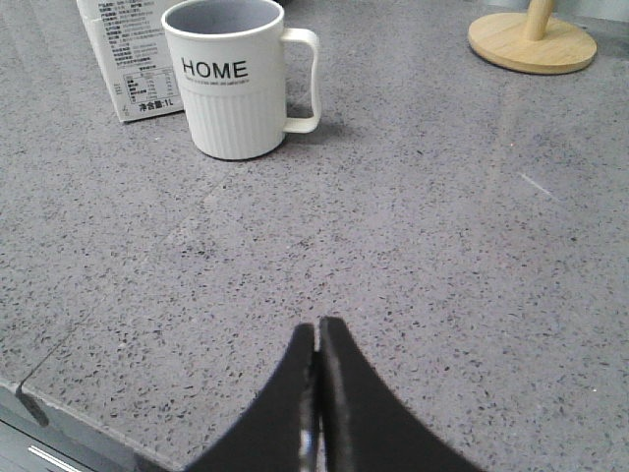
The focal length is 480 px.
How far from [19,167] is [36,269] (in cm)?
12.0

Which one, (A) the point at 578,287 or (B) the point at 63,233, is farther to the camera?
(B) the point at 63,233

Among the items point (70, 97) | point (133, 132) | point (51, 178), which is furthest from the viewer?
point (70, 97)

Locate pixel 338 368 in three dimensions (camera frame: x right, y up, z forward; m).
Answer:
(0.004, -0.026, 0.090)

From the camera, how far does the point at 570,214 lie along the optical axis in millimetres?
313

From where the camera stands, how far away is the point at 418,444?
2.61 inches

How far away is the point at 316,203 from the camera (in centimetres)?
32.6

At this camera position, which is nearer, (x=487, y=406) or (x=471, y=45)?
(x=487, y=406)

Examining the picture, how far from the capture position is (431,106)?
42.2cm

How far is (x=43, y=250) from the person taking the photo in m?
0.296

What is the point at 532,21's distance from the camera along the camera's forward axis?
1.536 feet

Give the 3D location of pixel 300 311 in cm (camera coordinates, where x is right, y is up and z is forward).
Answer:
(-1.0, -4.6, 25.8)

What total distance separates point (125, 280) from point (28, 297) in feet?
0.167

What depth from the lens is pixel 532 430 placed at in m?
0.209

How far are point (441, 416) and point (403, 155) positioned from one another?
206 millimetres

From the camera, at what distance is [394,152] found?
1.213ft

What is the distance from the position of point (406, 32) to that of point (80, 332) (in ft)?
1.519

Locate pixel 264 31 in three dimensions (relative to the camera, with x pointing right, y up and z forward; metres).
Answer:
(-0.034, 0.122, 0.303)

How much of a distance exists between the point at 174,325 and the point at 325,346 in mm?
174

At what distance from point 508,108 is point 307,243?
0.777 feet

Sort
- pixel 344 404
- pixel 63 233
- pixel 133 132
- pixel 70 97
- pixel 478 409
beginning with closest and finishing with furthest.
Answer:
pixel 344 404, pixel 478 409, pixel 63 233, pixel 133 132, pixel 70 97

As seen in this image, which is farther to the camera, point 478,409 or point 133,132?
point 133,132

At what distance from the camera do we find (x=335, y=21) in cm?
58.0
